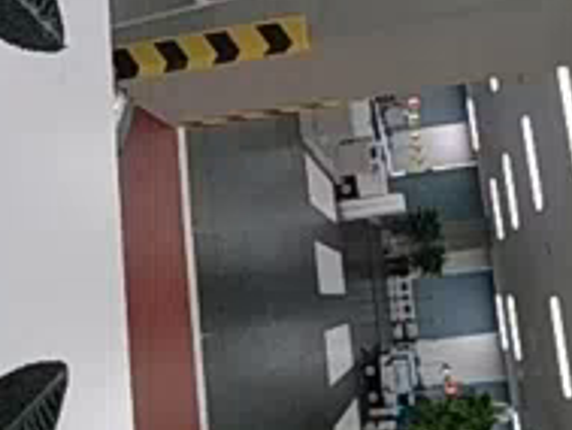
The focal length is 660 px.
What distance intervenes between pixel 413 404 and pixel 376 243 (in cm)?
247.5

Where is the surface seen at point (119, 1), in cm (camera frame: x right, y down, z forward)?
(-59.3, -76.5, 237.0)

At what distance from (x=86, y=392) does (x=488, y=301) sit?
9932 mm

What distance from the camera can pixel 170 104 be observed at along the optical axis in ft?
9.18

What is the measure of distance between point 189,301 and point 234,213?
3.433 feet

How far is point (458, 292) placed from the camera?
9.96 metres

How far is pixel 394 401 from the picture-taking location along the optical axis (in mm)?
9356

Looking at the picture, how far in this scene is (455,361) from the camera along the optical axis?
985.1 cm

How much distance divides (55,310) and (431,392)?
32.686 feet

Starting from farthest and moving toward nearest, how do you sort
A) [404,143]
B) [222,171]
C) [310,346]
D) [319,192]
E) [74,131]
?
[404,143] → [319,192] → [310,346] → [222,171] → [74,131]

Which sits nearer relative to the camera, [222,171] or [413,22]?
[413,22]

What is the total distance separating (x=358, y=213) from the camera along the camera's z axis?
9082 millimetres

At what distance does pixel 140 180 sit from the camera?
109.95 inches

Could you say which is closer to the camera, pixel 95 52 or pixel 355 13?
pixel 95 52

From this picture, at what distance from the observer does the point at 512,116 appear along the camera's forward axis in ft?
28.81

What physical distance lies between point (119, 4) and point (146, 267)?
105.1 cm

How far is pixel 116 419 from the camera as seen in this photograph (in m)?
0.62

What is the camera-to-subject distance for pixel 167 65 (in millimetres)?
2380

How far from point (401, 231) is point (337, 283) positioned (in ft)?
8.06

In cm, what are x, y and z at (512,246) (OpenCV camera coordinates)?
(325.5, 45.4, 924.7)

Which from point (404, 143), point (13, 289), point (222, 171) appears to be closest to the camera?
point (13, 289)

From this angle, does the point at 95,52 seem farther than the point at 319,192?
No

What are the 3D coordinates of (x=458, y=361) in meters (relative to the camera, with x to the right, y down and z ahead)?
(2.619, 2.220, 9.847)
